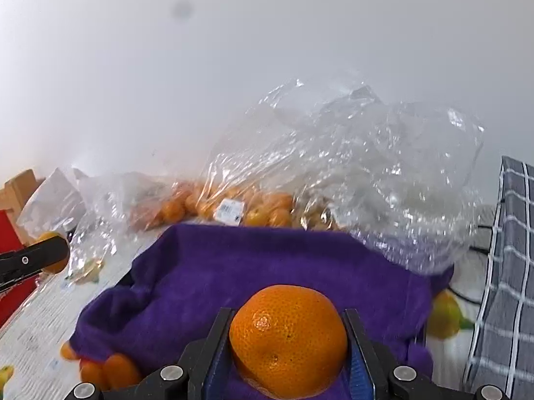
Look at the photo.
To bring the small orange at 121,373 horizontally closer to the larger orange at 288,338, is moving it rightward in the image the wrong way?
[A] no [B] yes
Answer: [A]
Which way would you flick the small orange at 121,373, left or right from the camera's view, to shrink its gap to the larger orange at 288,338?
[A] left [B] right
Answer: [B]
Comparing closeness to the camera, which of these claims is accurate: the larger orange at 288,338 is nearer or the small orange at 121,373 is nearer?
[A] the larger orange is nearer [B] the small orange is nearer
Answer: [A]
